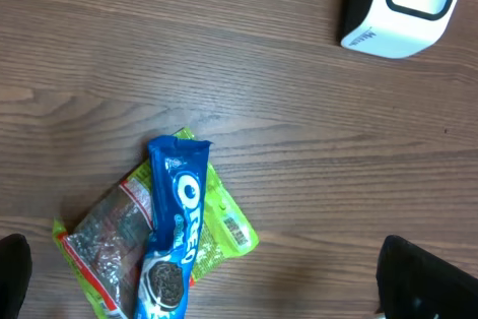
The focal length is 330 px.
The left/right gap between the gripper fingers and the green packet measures 8.7 cm to the left.
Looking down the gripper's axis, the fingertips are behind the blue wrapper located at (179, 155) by 18.0 cm.
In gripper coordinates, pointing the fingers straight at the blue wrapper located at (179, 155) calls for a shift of 1.8 cm to the left and 6.9 cm down.
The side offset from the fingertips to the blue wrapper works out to 1.8 cm to the left.
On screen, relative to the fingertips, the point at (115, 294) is lower.
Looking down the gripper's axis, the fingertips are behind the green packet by 14.7 cm.
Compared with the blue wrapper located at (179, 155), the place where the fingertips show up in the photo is lower.
